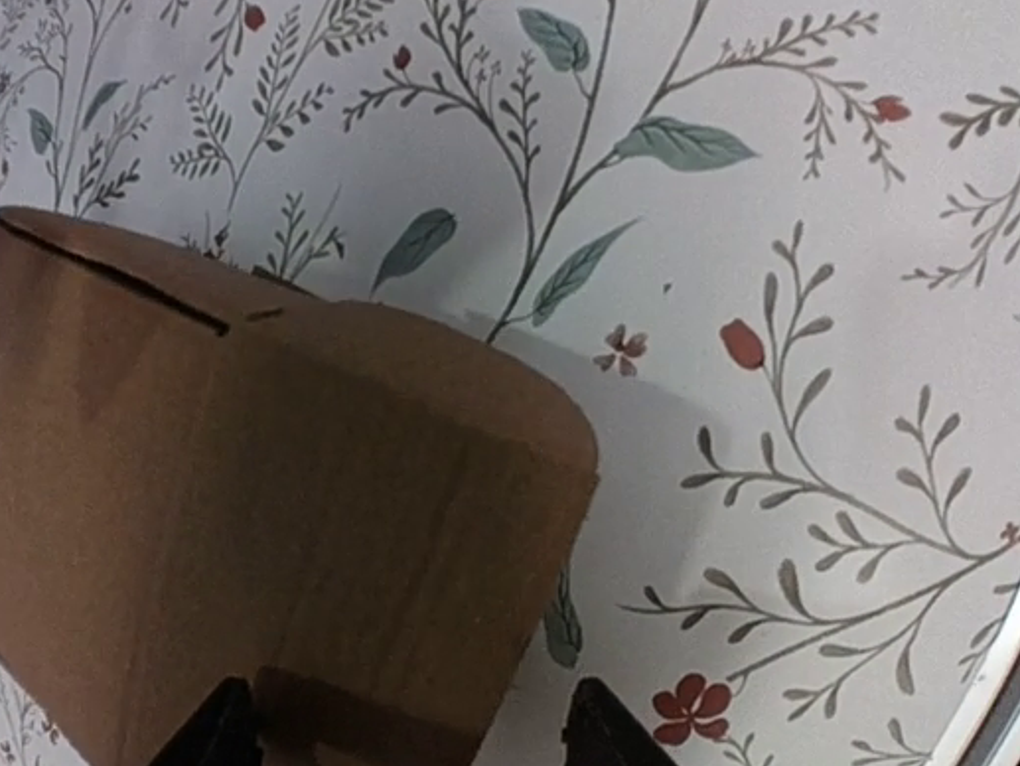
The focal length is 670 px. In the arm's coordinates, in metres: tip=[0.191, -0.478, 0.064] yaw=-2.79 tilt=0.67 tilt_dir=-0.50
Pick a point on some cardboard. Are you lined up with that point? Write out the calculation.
Cardboard: at (221, 472)
Going straight down, the gripper lands at: (413, 718)
Error right in the image ≈ -0.027 m
Error up in the image ≈ 0.037 m
Image right, in the arm's axes = (cos(yaw), sin(yaw)) = (cos(-2.79), sin(-2.79)) = (-0.939, -0.344)
Image up, in the arm's axes = (-sin(yaw), cos(yaw)) = (0.344, -0.939)
Move = error right × image right + error up × image up = -0.027 × (-0.939, -0.344) + 0.037 × (0.344, -0.939) = (0.038, -0.025) m
Goal = tip + move = (0.191, -0.478) + (0.038, -0.025) = (0.229, -0.503) m
Length of the move = √(0.038² + (-0.025)²) = 0.045 m
Lined up (within 0.02 m)? 0.045 ≥ 0.02, so no
